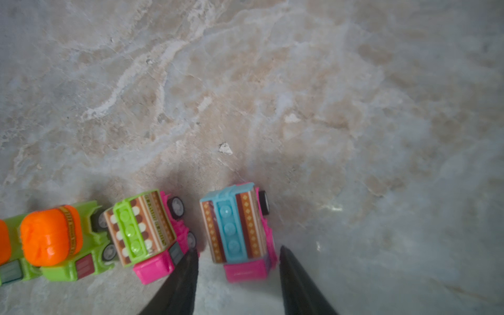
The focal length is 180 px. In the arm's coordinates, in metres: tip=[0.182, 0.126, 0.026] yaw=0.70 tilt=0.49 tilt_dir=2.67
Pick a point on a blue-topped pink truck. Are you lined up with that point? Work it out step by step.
Blue-topped pink truck: pixel (234, 226)
Going straight down, the gripper lands at: (236, 257)
Gap right in the picture ≈ 0.003 m
Gap up in the picture ≈ 0.022 m
Picture right, in the arm's axes = (cos(yaw), sin(yaw)) = (cos(0.70), sin(0.70)) = (0.765, 0.644)
Picture up, in the arm's axes = (-sin(yaw), cos(yaw)) = (-0.644, 0.765)
Move = gap right · picture right + gap up · picture up = 0.003 · (0.765, 0.644) + 0.022 · (-0.644, 0.765) = (-0.012, 0.019) m
Goal = tip + move = (0.182, 0.126) + (-0.012, 0.019) = (0.170, 0.145) m
Distance to move = √((-0.012)² + 0.019²) = 0.022 m
Lined up (within 0.02 m)? 0.022 ≥ 0.02, so no
